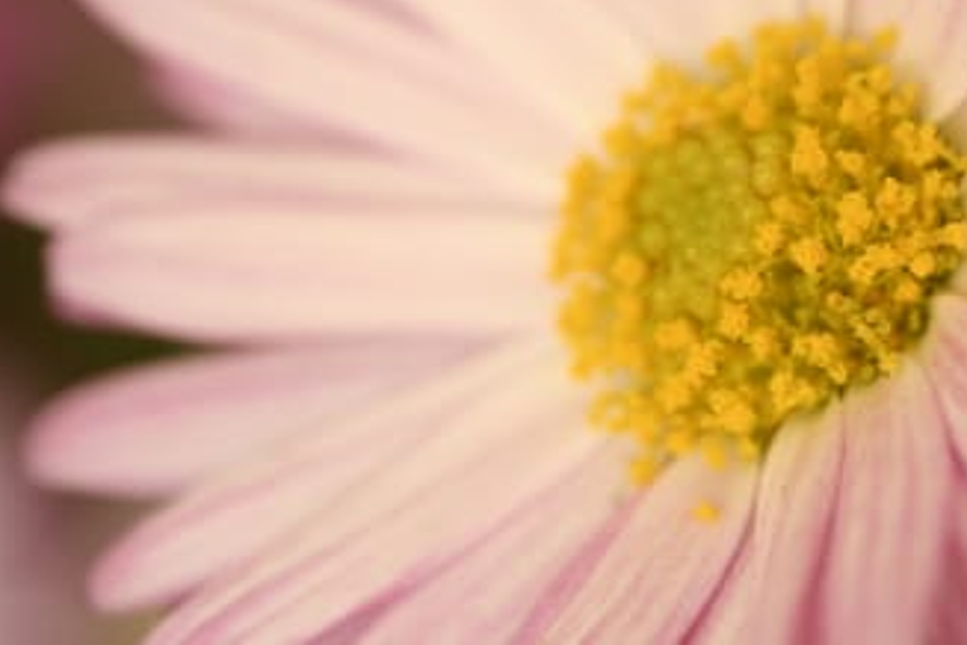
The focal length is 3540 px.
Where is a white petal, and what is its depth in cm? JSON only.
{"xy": [306, 270], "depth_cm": 11.6}
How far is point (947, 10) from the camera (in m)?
0.101
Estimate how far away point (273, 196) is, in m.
0.117
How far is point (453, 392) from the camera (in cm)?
11.2
